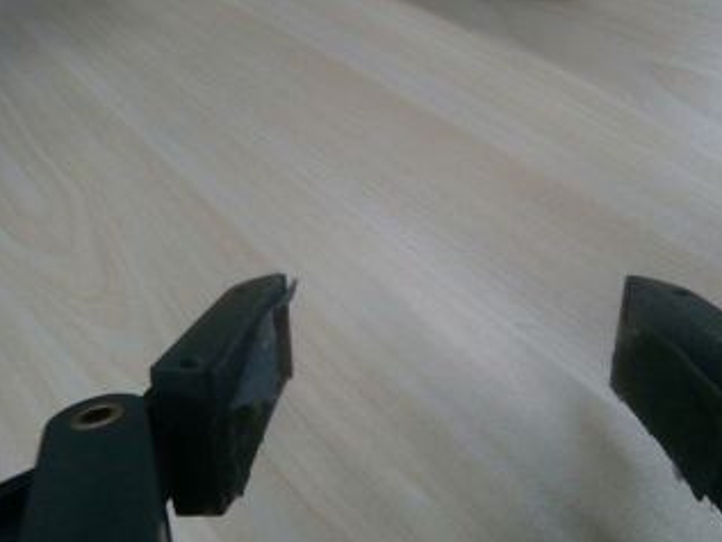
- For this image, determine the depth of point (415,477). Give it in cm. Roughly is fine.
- It's 12 centimeters away.
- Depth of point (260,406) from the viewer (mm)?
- Depth: 83 millimeters.
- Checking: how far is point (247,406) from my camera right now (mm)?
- The depth is 77 millimeters.
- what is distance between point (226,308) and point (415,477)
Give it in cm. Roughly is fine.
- The distance is about 7 centimeters.
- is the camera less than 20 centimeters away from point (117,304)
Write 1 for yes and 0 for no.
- 1
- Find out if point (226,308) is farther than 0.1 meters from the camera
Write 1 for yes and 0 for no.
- 0
